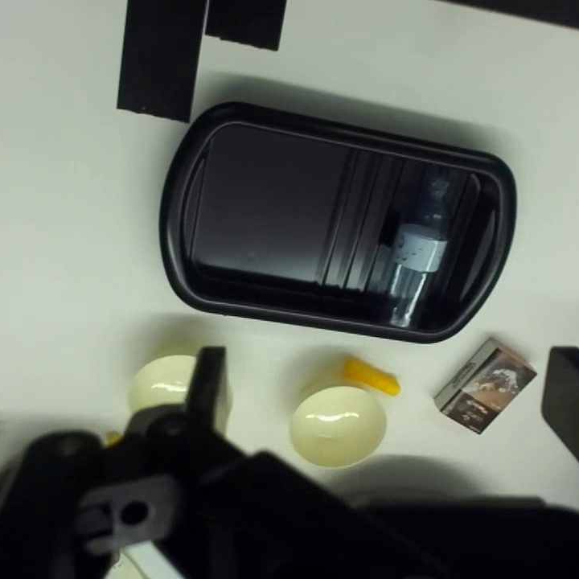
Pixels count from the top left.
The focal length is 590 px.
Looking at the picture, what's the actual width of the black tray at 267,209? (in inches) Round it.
6 inches

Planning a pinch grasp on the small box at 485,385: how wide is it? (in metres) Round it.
0.05 metres

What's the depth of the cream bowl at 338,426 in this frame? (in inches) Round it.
20 inches

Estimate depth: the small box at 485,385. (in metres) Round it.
0.49 metres

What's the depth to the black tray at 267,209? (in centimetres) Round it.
43 centimetres

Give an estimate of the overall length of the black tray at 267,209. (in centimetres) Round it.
25 centimetres

